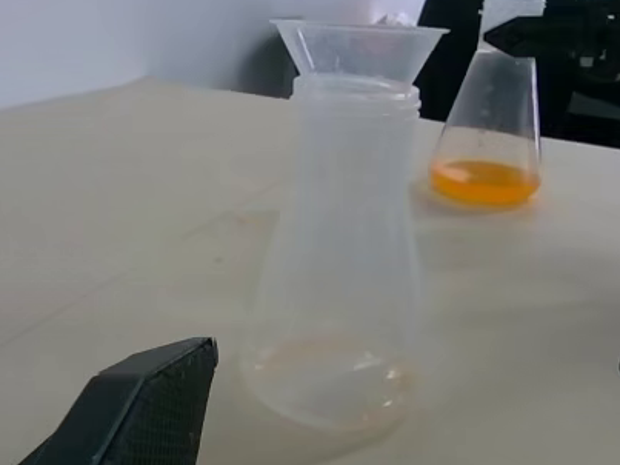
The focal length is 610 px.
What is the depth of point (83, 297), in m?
0.338
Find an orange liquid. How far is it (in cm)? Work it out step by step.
Pixel: (486, 183)
Opposite edges: (431, 183), (539, 183)
Apparent size = 539 − 431 = 108 px
Real size ≈ 8.8 cm
Depth = focal length × real size / apparent size = 610 × 8.8 / 108 = 49.7 cm
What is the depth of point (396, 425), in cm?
25.9
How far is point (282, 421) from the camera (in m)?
0.252
